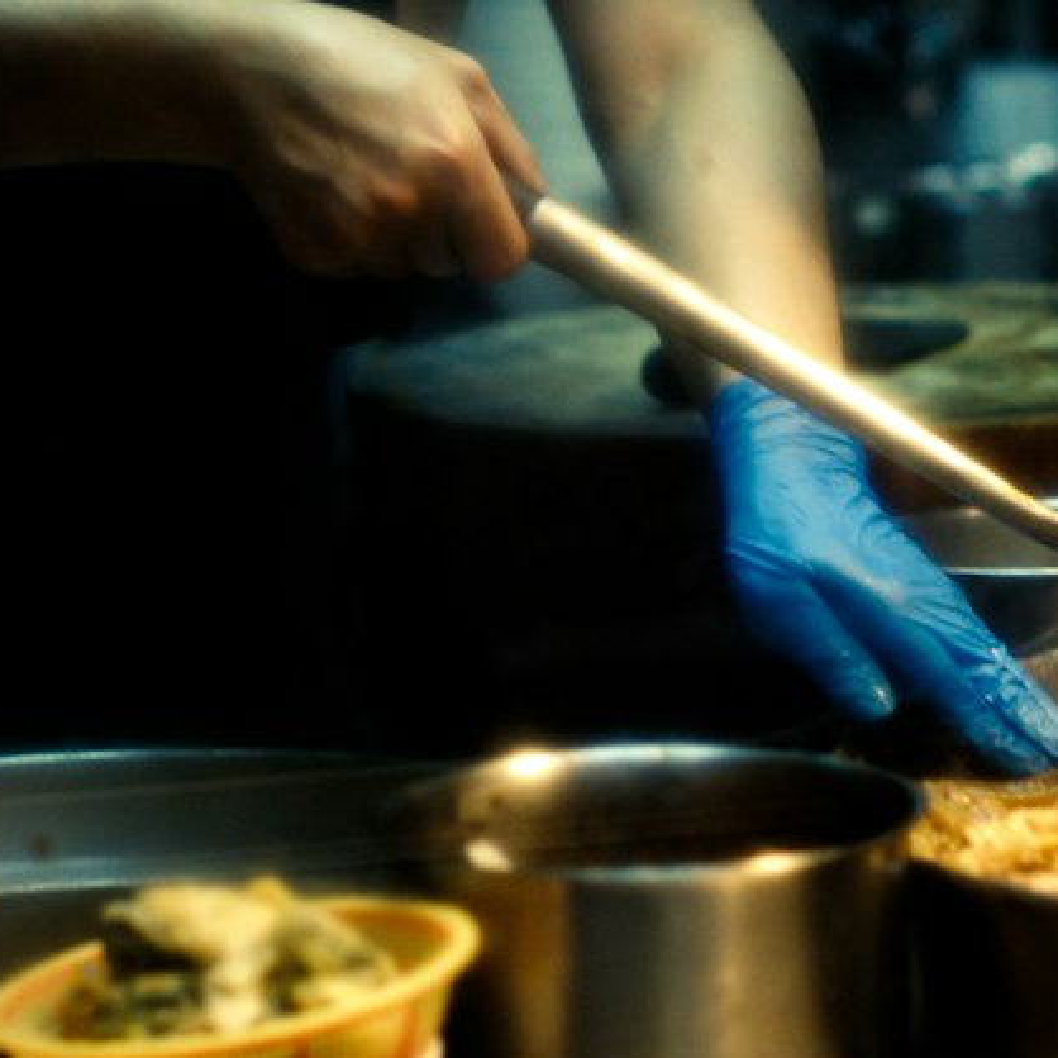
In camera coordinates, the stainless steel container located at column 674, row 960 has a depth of 5.0 ft.
